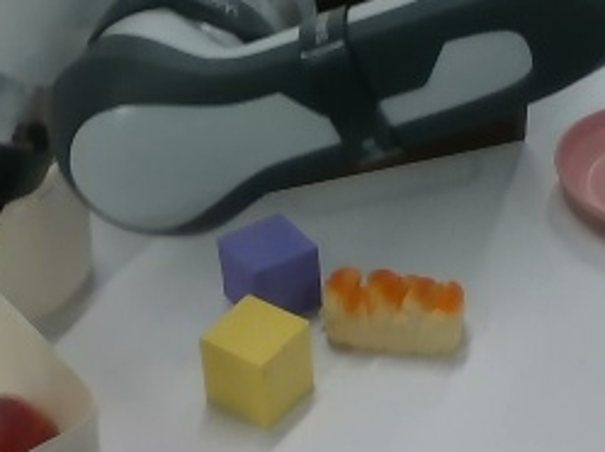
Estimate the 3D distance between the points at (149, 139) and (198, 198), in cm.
3.5
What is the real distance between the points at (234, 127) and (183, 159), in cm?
2.7
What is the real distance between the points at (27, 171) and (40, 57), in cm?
9.3
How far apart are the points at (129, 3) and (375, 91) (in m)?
0.143
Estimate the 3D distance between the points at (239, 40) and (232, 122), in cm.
5.7
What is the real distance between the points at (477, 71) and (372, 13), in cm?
4.9
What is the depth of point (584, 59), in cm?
59.2
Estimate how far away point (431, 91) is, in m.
0.603
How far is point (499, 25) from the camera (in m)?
0.585
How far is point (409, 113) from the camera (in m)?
0.611
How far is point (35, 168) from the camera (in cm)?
81.3
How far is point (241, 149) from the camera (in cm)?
63.1
